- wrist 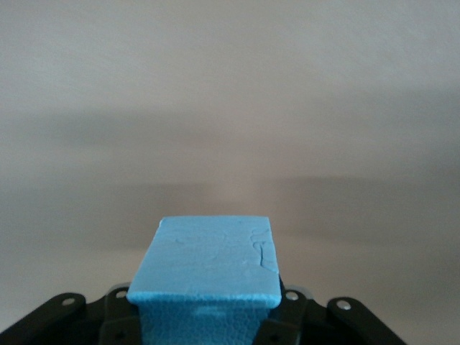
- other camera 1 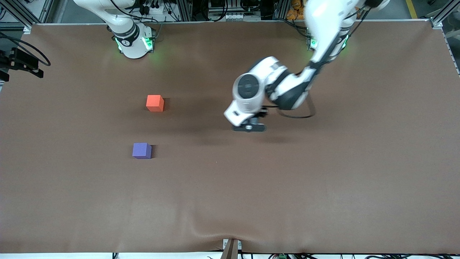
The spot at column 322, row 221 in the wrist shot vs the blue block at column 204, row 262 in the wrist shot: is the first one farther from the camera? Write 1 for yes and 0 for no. 1
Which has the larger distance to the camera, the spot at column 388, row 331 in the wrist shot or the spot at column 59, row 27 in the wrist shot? The spot at column 59, row 27 in the wrist shot, I'd say.
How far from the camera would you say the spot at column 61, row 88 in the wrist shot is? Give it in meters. The camera is 0.246 meters from the spot at column 61, row 88 in the wrist shot.
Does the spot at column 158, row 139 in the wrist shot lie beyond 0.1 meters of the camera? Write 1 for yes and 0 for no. 1
